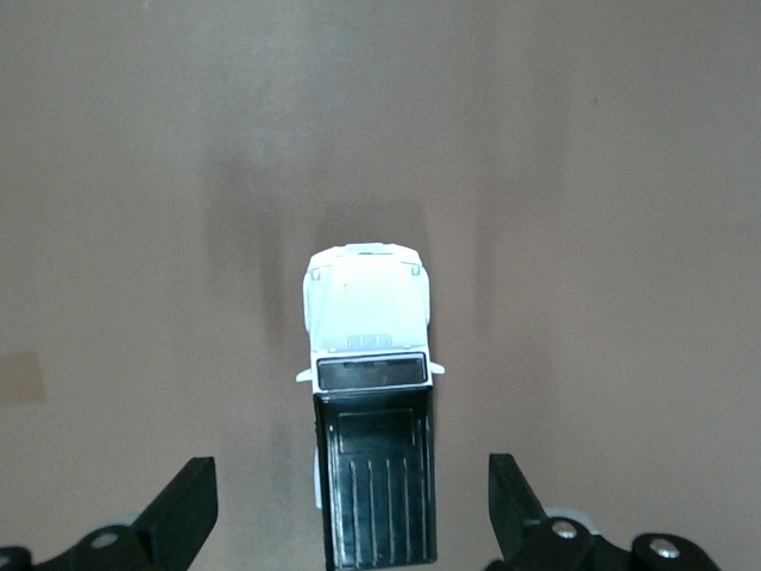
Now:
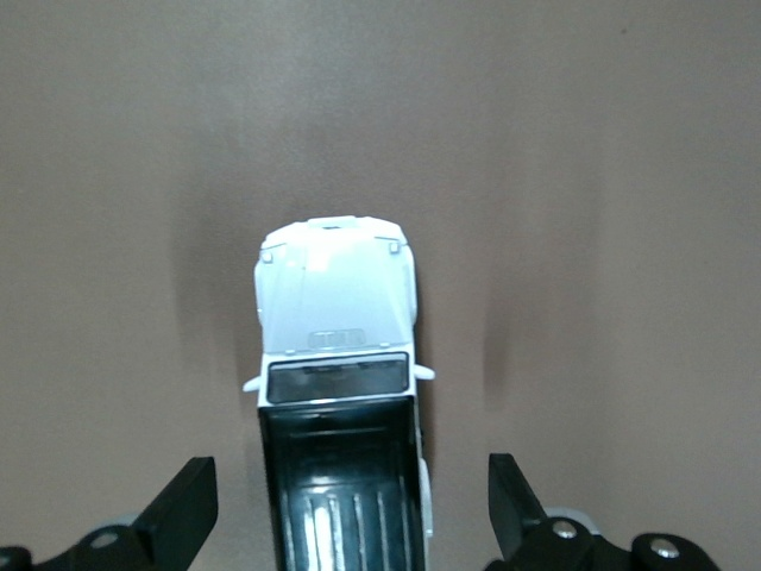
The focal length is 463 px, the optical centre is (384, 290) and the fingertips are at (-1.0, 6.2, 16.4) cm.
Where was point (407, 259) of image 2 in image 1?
[424, 280]
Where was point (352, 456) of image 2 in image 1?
[384, 431]
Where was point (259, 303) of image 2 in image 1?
[307, 312]
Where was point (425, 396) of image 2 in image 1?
[434, 384]
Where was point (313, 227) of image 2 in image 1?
[350, 251]
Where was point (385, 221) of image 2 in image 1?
[407, 248]
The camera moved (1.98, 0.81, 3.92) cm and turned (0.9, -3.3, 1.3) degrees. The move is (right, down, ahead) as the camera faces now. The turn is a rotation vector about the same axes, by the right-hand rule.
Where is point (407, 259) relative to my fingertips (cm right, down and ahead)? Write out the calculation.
In image 1: (424, 280)
Lens distortion: small
With the camera's turn undone = (424, 280) rotated by (-0.9, 3.3, -1.3) degrees = (451, 286)
Disparity in x = 451 - 407 = 44 px
Pixels from centre = 451 - 384 = 67 px
Depth = (focal length * move right - pixels from centre * move ahead) / disparity = (463 * 1.98 - 67 * 3.92) / 44 = (916.74 - 262.64) / 44 = 654.1 / 44 = 14.9 cm
Right of the camera = (x - centre x) * depth / focal length = (407 - 384) * 14.9 / 463 = 0.7 cm
Down from the camera = (y - centre y) * depth / focal length = (259 - 290) * 14.9 / 463 = -1.0 cm
From the fingertips = (right, down, depth) - fingertips = (0.7, -1.0, 14.9) - (-1.0, 6.2, 16.4) = (1.7, -7.2, -1.5) cm
Between the fingers? no
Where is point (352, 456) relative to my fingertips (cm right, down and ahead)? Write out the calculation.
In image 1: (384, 431)
Lens distortion: small
With the camera's turn undone = (384, 431) rotated by (-0.9, 3.3, -1.3) degrees = (414, 439)
Disparity in x = 414 - 352 = 62 px
Pixels from centre = 414 - 384 = 30 px
Depth = (focal length * move right - pixels from centre * move ahead) / disparity = (463 * 1.98 - 30 * 3.92) / 62 = (916.74 - 117.6) / 62 = 799.14 / 62 = 12.9 cm
Right of the camera = (x - centre x) * depth / focal length = (352 - 384) * 12.9 / 463 = -0.9 cm
Down from the camera = (y - centre y) * depth / focal length = (456 - 290) * 12.9 / 463 = 4.6 cm
From the fingertips = (right, down, depth) - fingertips = (-0.9, 4.6, 12.9) - (-1.0, 6.2, 16.4) = (0.1, -1.6, -3.5) cm
Between the fingers? no
